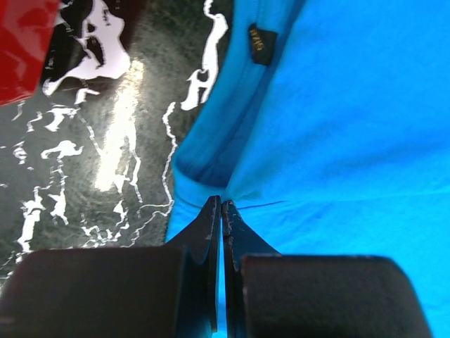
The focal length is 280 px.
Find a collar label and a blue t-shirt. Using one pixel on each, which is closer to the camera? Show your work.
Collar label: pixel (258, 42), depth ≈ 14.2 cm
Blue t-shirt: pixel (337, 141), depth ≈ 16.7 cm
Compare the depths: 14.2 < 16.7
Closer to the camera: collar label
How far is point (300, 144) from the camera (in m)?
0.163
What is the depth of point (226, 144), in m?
0.164
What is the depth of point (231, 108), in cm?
15.6
